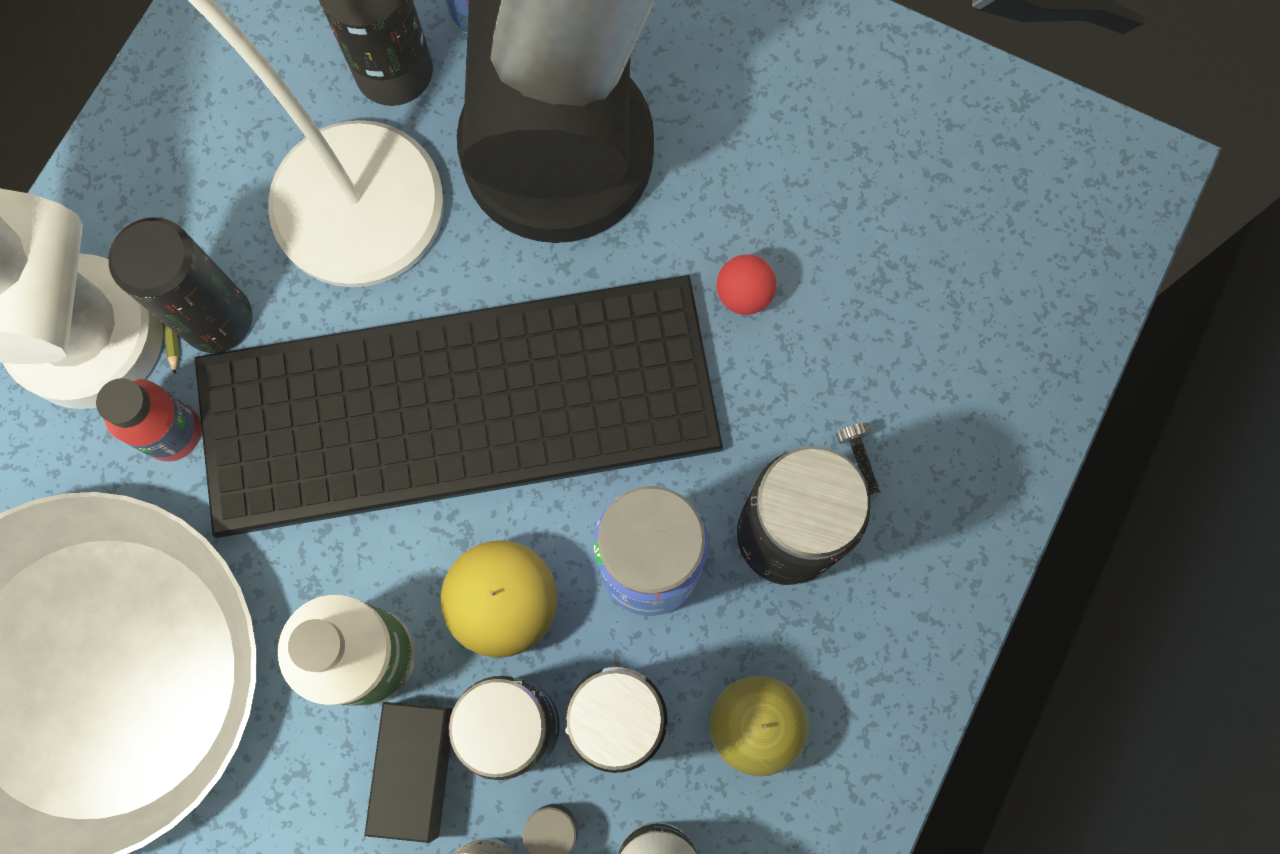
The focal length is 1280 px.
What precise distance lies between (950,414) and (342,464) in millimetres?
430

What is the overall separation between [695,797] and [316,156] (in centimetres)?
52.9

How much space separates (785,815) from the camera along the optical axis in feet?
2.803

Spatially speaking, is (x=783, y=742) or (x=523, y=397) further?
(x=523, y=397)

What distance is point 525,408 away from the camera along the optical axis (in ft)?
2.946

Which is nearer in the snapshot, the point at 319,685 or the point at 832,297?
the point at 319,685

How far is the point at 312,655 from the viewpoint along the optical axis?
73.3cm

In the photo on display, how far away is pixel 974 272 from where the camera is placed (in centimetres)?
93.8

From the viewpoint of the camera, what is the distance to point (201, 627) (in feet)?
2.880

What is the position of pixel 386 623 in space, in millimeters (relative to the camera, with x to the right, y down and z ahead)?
(-159, 123, 802)

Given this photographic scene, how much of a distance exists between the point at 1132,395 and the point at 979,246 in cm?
29.8

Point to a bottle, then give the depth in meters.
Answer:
(149,418), 0.837 meters

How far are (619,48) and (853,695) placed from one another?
450 mm

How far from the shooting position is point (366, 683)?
770mm

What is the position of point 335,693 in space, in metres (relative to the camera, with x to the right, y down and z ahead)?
(-0.181, 0.159, 0.764)

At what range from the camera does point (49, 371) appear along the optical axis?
886 mm

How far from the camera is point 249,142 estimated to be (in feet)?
3.152

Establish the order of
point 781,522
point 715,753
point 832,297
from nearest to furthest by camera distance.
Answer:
point 781,522 < point 715,753 < point 832,297
